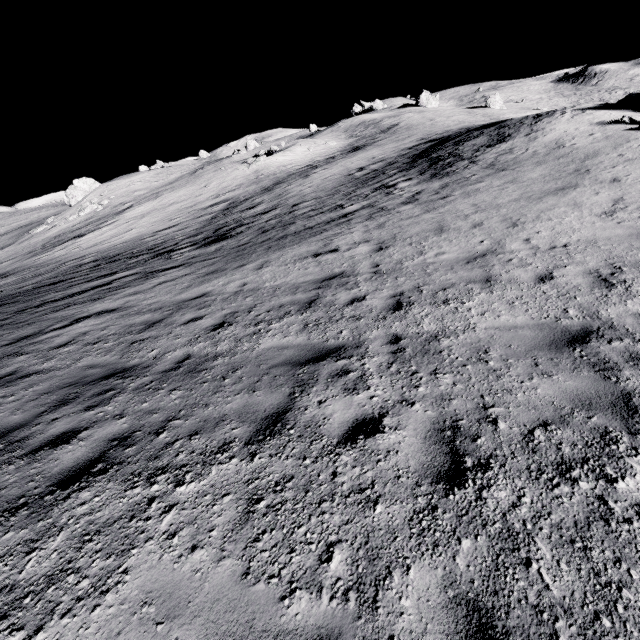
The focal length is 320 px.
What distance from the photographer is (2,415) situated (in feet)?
17.3

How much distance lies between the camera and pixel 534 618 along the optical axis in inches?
83.2

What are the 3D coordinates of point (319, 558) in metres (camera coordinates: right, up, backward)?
(0.00, -1.92, -2.58)

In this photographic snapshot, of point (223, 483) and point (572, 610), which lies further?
point (223, 483)

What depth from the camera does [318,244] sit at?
479 inches

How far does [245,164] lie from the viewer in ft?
131

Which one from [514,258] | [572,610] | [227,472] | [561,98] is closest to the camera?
[572,610]

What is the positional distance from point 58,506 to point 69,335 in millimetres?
6834

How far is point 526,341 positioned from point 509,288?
2.08 m

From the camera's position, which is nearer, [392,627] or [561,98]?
[392,627]

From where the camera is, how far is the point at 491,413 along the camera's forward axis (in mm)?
3838

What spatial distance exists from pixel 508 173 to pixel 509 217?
5.73 m

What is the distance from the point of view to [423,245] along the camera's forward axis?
393 inches

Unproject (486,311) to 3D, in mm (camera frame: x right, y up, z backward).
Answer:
(3230, 165, -6207)

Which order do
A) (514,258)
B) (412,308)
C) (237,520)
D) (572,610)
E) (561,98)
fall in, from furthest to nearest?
(561,98)
(514,258)
(412,308)
(237,520)
(572,610)

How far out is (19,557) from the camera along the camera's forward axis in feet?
9.18

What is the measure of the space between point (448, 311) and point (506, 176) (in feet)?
37.8

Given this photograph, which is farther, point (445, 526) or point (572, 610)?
point (445, 526)

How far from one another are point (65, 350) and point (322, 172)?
26.8m

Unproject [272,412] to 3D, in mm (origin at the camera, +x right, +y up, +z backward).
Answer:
(-634, -1234, -4270)

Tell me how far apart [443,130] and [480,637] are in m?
39.5

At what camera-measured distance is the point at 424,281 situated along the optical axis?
784 cm

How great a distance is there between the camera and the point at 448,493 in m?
2.99
